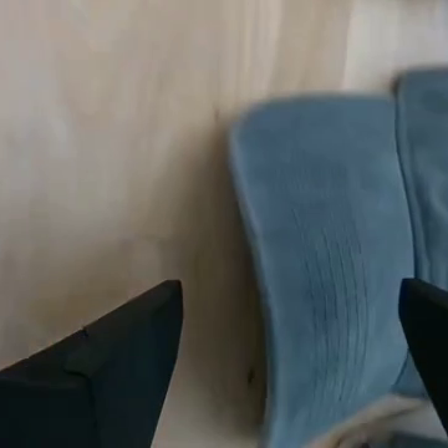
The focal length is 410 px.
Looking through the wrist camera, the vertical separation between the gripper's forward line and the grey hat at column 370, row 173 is 21 mm up.
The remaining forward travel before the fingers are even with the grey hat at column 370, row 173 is 54 mm.
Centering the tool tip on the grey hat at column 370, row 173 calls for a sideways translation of 34 mm right.
